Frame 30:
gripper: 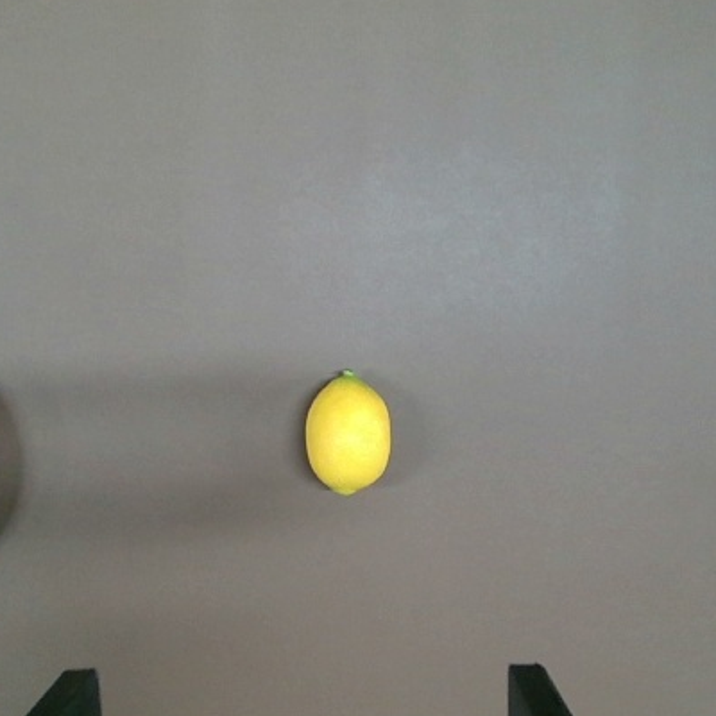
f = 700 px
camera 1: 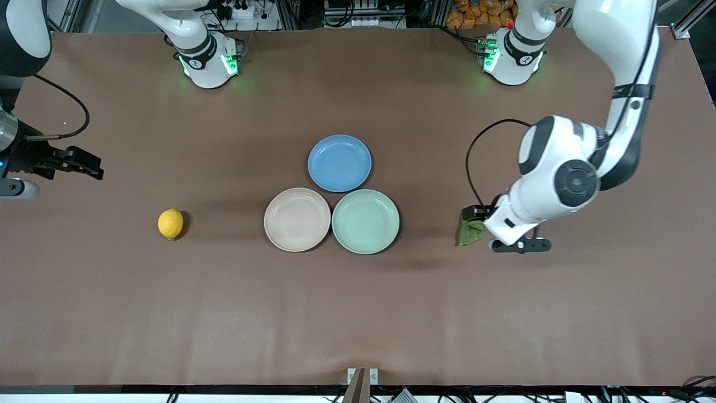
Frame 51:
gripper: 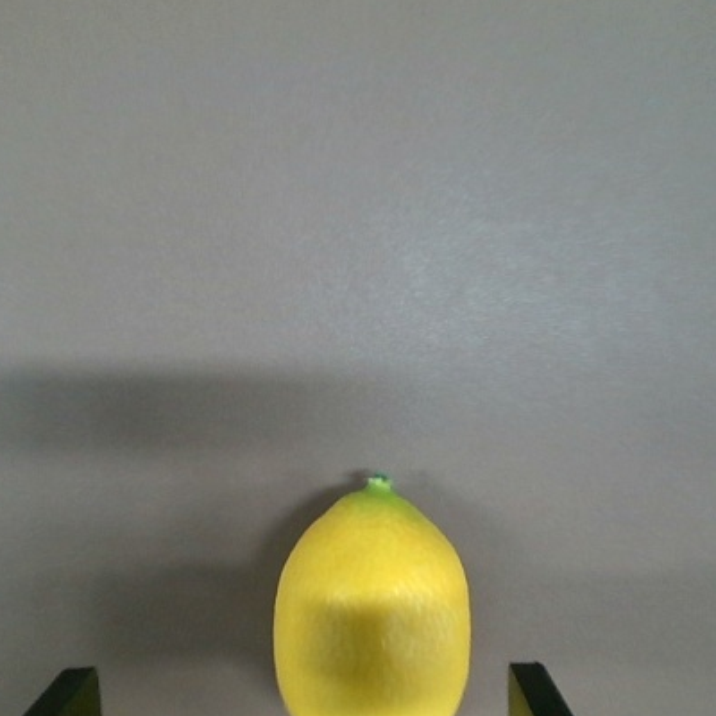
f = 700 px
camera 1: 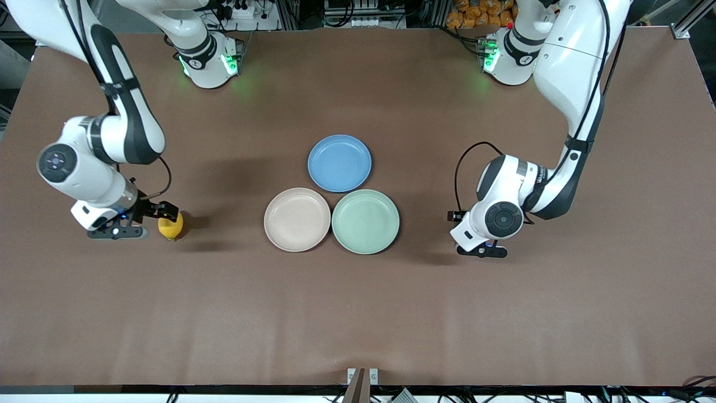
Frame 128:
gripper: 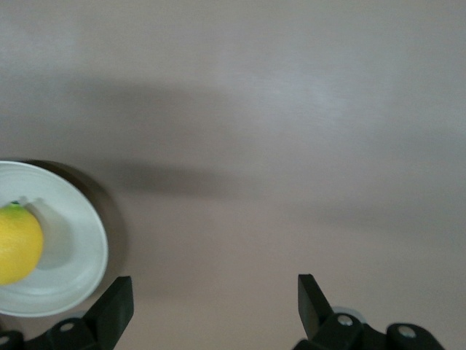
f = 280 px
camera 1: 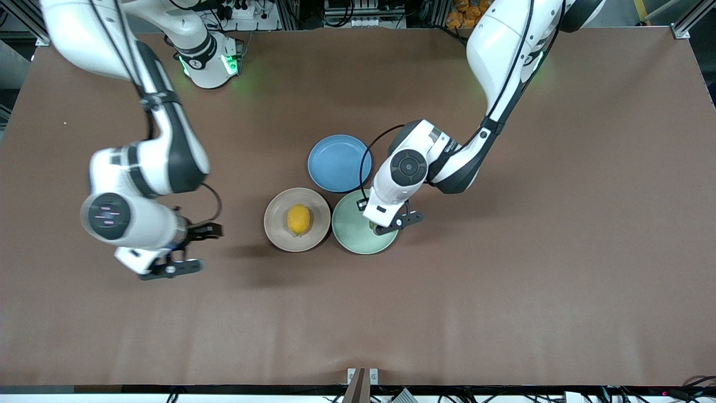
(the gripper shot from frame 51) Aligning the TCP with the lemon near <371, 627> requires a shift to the right.
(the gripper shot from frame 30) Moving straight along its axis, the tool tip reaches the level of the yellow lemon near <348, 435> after 334 mm.
